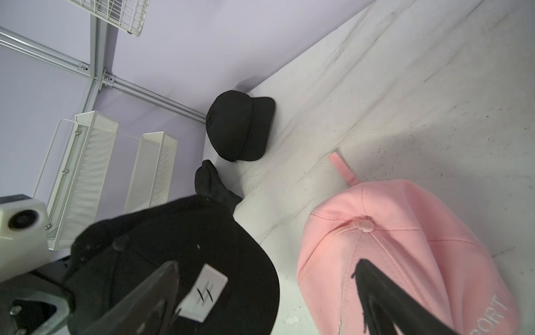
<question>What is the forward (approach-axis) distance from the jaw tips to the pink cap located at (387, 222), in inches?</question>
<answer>The axial distance from the jaws to the pink cap located at (387, 222) is 2.9 inches.</answer>
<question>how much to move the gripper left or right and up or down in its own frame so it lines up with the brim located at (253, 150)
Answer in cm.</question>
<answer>To line the gripper up with the brim located at (253, 150) in its own frame, it should move 3.3 centimeters left and 11.3 centimeters down.</answer>
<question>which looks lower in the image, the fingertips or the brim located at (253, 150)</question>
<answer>In the image, the fingertips appear lower than the brim located at (253, 150).</answer>
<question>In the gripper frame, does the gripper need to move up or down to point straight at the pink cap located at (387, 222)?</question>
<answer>In the tool frame, the vertical direction toward the pink cap located at (387, 222) is down.</answer>
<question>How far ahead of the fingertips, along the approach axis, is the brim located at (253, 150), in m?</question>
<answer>Along where the gripper points, the separation between its tips and the brim located at (253, 150) is 0.419 meters.</answer>
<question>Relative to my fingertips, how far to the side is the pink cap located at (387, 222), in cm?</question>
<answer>The left/right gap between the gripper fingers and the pink cap located at (387, 222) measures 11.4 centimeters right.</answer>
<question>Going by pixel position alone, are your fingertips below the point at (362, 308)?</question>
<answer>No.</answer>
